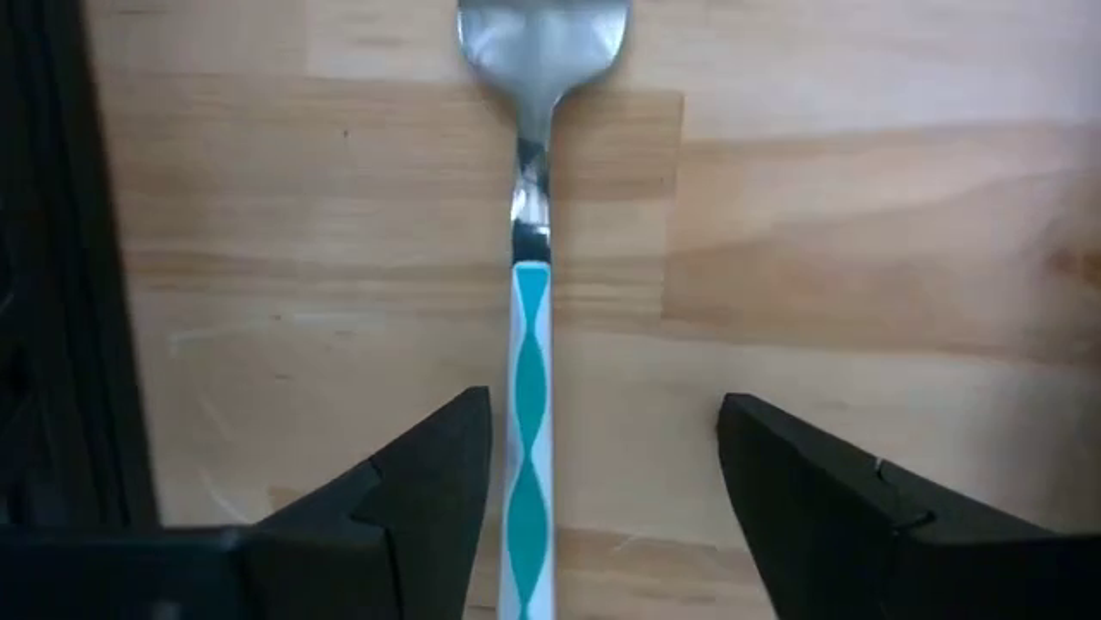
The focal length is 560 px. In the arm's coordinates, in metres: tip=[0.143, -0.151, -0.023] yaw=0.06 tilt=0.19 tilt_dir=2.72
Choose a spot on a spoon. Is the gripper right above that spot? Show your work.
Spoon: at (541, 45)
Where the gripper would land: (606, 412)
Error right in the image ≈ -0.009 m
Error up in the image ≈ 0.065 m
Image right, in the arm's axes = (cos(yaw), sin(yaw)) = (cos(0.06), sin(0.06)) = (0.998, 0.060)
Image up, in the arm's axes = (-sin(yaw), cos(yaw)) = (-0.060, 0.998)
Move = error right × image right + error up × image up = -0.009 × (0.998, 0.060) + 0.065 × (-0.060, 0.998) = (-0.013, 0.064) m
Goal = tip + move = (0.143, -0.151) + (-0.013, 0.064) = (0.130, -0.087) m
Distance to move = √((-0.013)² + 0.064²) = 0.065 m
Lined up (within 0.02 m)? 0.065 ≥ 0.02, so no
